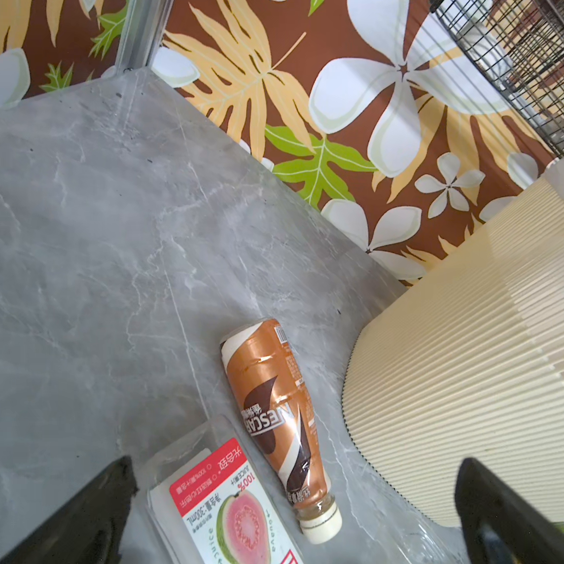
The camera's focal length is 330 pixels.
<question>How wide does the brown bottle at pixel (276, 409) measure in inches? Return JSON.</question>
<answer>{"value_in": 1.9}</answer>
<question>need distance the guava bottle at pixel (231, 512) to the brown bottle at pixel (276, 409)
[inches] Return JSON.</question>
<answer>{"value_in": 2.8}</answer>
<question>When you look at this picture and think about how far things are from the camera, which would you say is nearer, the guava bottle at pixel (231, 512) or the brown bottle at pixel (276, 409)? Return JSON.</question>
<answer>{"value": "guava bottle"}</answer>
